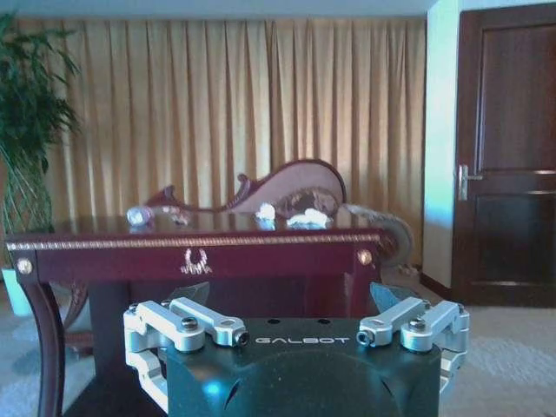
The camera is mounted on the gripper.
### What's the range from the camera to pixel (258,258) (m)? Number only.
1.09

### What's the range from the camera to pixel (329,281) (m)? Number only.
1.53

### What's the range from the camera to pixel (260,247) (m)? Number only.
1.08

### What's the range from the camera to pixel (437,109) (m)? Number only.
2.62

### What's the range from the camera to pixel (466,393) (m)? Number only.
1.48

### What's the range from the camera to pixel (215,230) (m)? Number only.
1.09

